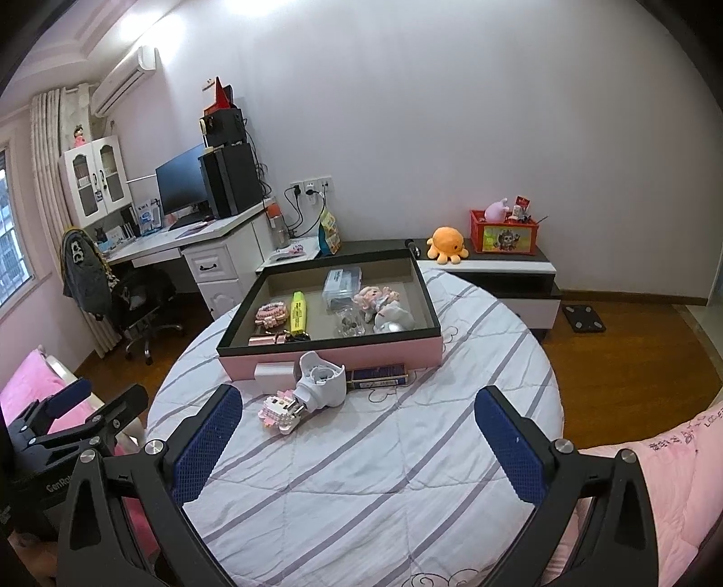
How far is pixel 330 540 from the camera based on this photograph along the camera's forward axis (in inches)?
6.74

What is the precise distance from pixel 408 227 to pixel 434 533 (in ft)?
4.788

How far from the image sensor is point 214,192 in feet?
3.904

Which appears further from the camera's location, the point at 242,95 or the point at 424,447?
the point at 242,95

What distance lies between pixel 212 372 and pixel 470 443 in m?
0.350

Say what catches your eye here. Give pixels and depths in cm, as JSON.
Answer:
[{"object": "round striped cushion", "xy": [383, 473], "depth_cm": 22.3}, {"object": "shallow pink box", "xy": [387, 351], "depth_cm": 31.2}, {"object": "yellow highlighter", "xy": [298, 310], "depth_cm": 43.8}, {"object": "low cabinet", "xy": [497, 266], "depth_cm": 111.3}, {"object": "white charger cube", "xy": [274, 378], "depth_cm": 30.9}, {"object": "dark blue flat box", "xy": [379, 376], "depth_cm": 31.1}]

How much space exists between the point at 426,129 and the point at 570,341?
133.3 centimetres

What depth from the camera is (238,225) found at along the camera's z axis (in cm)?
125.3

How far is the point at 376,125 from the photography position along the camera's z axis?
1.180 meters

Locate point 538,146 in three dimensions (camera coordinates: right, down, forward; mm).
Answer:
(943, -843, 1025)

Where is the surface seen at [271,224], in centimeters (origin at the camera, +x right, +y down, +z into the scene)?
(-47.5, -47.9, 146.6)

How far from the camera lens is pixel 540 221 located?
48.59 inches

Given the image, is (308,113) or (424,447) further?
(308,113)

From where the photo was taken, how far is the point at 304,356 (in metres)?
0.303

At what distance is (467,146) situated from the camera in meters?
1.142

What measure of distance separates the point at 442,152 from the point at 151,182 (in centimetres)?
210.9

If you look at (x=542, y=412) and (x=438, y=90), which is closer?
(x=542, y=412)

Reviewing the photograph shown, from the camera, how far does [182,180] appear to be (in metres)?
1.366
